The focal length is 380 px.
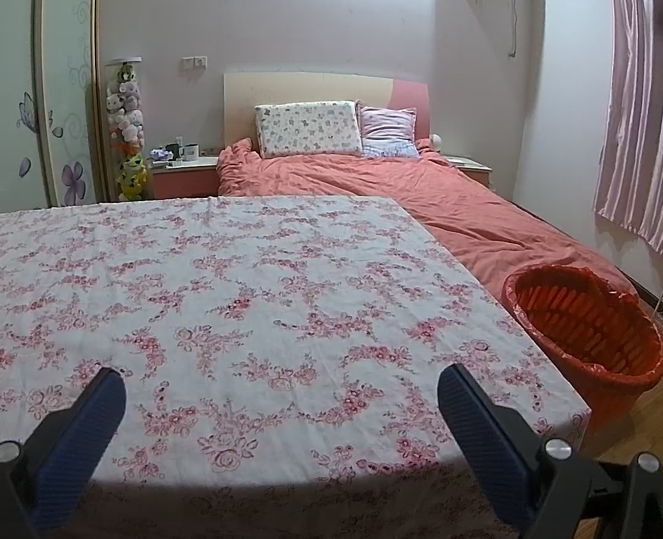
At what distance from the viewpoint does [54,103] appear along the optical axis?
1.386 meters

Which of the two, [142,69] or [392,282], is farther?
[142,69]

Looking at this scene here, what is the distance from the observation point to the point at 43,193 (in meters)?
1.391

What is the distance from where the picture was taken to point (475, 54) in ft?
8.429

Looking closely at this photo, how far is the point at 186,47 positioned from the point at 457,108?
2.067 m

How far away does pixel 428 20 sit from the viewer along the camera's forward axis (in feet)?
7.746

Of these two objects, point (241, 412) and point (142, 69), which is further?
point (142, 69)

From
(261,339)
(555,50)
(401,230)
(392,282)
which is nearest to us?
(261,339)

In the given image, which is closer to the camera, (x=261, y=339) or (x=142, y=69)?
(x=261, y=339)

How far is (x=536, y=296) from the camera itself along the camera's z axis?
54.8 centimetres

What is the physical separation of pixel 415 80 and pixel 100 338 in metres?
2.826

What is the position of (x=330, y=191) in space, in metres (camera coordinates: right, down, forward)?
(0.001, -0.347, 1.672)

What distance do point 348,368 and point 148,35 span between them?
2567 mm

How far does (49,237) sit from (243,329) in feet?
1.355

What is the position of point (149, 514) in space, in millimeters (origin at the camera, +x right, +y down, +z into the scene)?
(-113, 161, 188)

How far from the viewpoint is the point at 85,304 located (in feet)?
1.129

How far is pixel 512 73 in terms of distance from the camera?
106.96 inches

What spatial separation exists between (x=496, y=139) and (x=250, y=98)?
2.087 meters

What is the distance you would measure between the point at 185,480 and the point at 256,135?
238.6 cm

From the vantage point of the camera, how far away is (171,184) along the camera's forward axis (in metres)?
2.106

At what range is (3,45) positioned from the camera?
0.865m

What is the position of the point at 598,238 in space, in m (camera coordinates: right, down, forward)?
(2.066, -0.227, 2.379)

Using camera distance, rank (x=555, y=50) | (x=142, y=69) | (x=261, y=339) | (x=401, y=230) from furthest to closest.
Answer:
(x=555, y=50), (x=142, y=69), (x=401, y=230), (x=261, y=339)
